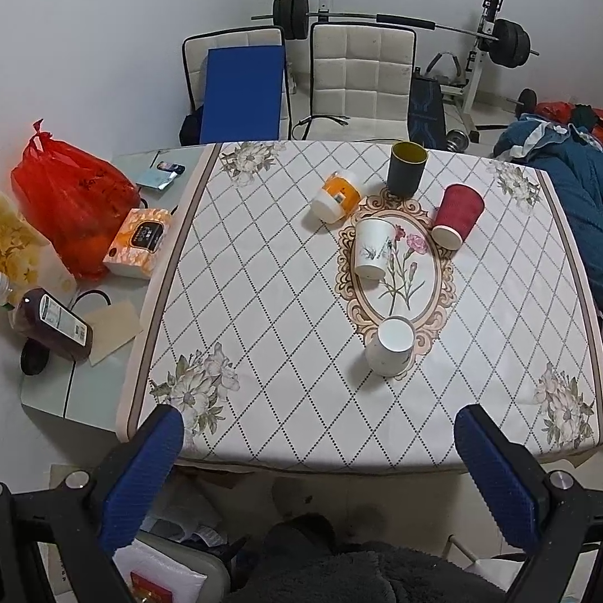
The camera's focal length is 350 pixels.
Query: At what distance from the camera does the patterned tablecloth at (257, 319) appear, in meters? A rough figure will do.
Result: That's 0.57 meters.
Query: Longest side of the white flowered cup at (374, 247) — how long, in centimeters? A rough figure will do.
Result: 11 centimeters, roughly.
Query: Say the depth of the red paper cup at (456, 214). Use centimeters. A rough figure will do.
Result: 58 centimeters or so.
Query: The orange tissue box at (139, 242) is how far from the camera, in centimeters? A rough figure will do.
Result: Approximately 58 centimeters.
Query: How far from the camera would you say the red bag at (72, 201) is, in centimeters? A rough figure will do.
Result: 52 centimeters or so.
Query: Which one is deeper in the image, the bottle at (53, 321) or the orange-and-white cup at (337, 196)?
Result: Looks like the orange-and-white cup.
